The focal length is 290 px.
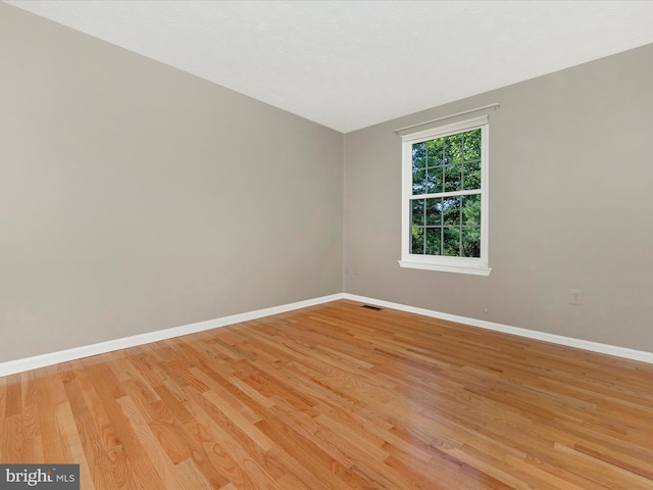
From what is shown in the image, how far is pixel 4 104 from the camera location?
2127 millimetres

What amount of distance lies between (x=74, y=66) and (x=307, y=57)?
1.92 m

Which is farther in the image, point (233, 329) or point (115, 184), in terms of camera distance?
point (233, 329)

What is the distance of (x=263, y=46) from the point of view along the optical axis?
2543 mm

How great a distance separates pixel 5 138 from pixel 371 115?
365 cm

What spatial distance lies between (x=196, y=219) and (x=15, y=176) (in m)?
1.34

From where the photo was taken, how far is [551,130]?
2887 millimetres

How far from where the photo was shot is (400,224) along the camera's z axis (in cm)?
407

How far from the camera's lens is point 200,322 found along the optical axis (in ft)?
10.3

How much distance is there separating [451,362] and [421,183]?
7.80 ft

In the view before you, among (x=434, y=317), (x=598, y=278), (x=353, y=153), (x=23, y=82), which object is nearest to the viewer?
(x=23, y=82)

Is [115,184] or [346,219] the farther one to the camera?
[346,219]

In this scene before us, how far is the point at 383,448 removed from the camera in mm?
1414

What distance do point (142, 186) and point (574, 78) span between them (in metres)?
4.18

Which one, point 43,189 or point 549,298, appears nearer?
point 43,189

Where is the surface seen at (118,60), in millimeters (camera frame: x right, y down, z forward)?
(-1838, -1630, 2600)

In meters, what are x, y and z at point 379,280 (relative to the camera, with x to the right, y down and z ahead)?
(0.77, 0.52, 4.31)

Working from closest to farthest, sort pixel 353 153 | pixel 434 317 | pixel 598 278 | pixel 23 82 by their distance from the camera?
pixel 23 82 → pixel 598 278 → pixel 434 317 → pixel 353 153

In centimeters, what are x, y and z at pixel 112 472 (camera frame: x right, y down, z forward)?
(-92, 97, 126)

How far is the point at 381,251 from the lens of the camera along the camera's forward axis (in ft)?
14.0

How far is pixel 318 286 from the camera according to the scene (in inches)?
173

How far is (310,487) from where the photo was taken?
1.20 meters

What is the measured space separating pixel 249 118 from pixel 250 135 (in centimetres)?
19
